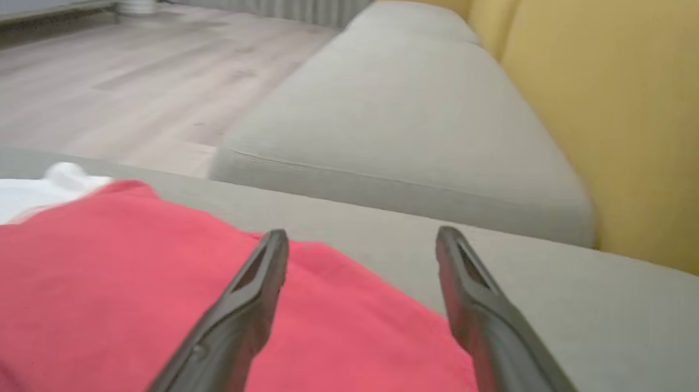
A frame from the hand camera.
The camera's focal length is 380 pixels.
Of the spot at pixel (x=272, y=366) and the spot at pixel (x=663, y=210), the more remote from the camera is the spot at pixel (x=663, y=210).
Of the yellow backrest at (x=668, y=96) and the spot at pixel (x=92, y=22), the more remote from the camera is the spot at pixel (x=92, y=22).
Of the spot at pixel (x=438, y=117) and the spot at pixel (x=0, y=49), the more remote from the camera is the spot at pixel (x=0, y=49).
Of the spot at pixel (x=383, y=30) and the spot at pixel (x=395, y=49), the more remote from the camera is the spot at pixel (x=383, y=30).
Measured in 3D, the distance from the yellow backrest at (x=668, y=96) to the spot at pixel (x=272, y=366) is 56.4 cm.
The Euclidean distance from the spot at pixel (x=0, y=49) to the spot at pixel (x=395, y=49) measures 207.9 cm.
